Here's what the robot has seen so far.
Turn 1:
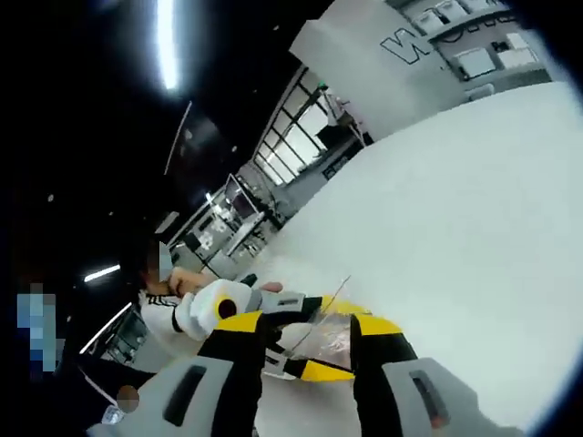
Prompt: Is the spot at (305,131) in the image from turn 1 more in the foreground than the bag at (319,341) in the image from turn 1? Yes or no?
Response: no

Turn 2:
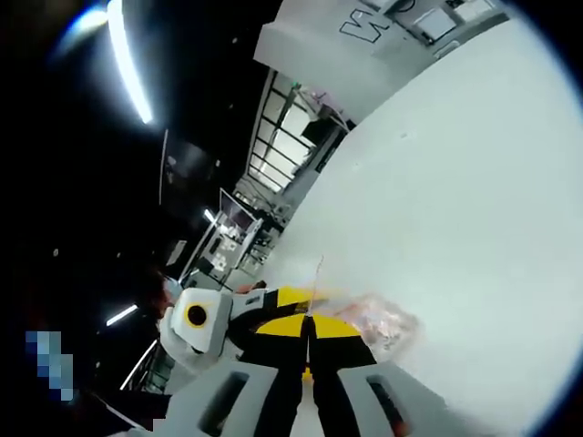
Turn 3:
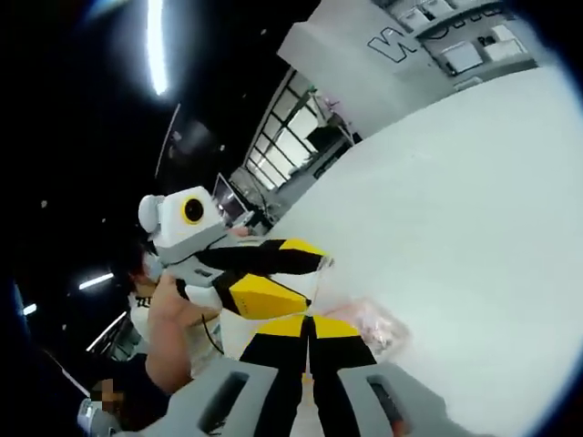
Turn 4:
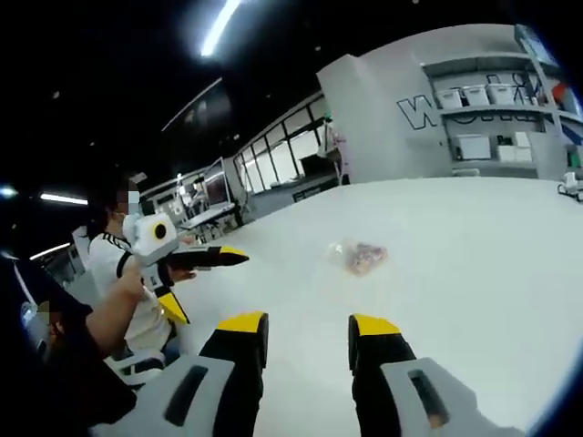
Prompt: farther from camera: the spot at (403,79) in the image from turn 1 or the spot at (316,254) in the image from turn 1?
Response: the spot at (403,79) in the image from turn 1

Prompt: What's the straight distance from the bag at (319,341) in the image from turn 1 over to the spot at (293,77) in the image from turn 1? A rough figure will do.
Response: 440 cm

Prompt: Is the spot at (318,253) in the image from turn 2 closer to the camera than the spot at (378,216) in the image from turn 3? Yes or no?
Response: no

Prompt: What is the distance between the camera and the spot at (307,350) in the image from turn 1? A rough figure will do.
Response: 16 cm

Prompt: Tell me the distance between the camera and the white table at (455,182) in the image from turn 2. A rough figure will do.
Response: 17 cm

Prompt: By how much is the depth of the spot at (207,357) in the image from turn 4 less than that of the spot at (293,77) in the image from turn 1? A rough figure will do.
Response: 305 cm

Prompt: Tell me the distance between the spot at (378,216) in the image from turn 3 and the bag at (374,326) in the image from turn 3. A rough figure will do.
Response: 21 cm

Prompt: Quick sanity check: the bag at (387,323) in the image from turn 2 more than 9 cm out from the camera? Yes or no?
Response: yes

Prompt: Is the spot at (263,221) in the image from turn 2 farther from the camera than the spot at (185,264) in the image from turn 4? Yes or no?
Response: yes

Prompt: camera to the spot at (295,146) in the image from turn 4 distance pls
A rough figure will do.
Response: 423 cm

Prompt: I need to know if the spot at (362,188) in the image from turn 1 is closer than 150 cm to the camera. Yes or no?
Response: yes

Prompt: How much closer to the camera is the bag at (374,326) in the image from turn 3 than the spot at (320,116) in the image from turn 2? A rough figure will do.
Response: 223 cm

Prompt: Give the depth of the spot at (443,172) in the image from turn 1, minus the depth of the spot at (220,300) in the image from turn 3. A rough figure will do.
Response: 21 cm

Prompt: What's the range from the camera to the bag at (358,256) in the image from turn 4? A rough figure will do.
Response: 37 cm

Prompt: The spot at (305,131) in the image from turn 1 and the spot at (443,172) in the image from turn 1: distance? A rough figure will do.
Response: 426 cm

